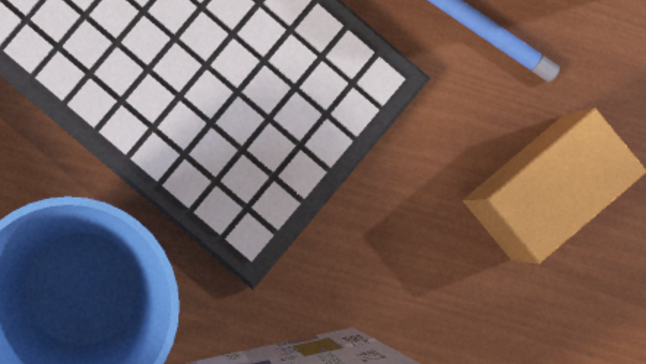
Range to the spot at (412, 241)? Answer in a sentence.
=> The spot at (412, 241) appears at a camera distance of 549 mm.
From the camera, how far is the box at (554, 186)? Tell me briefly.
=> The camera depth at the box at (554, 186) is 520 mm.
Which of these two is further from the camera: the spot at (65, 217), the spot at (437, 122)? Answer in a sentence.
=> Comparing the spot at (437, 122) and the spot at (65, 217), the more distant object is the spot at (437, 122).
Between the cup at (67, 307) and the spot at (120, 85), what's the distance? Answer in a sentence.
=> The cup at (67, 307) and the spot at (120, 85) sit about 106 mm from each other.
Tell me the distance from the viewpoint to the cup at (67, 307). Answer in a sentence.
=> The distance between the lens and the cup at (67, 307) is 517 mm.
